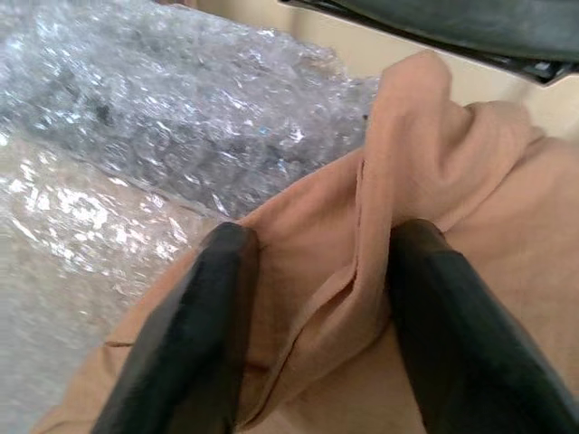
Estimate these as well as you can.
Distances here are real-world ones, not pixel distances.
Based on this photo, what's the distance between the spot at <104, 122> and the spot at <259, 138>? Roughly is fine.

2in

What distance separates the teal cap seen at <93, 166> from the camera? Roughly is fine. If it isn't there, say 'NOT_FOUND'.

NOT_FOUND

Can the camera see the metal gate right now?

no

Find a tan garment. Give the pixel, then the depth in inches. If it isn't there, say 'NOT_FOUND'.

<433, 181>, 4in

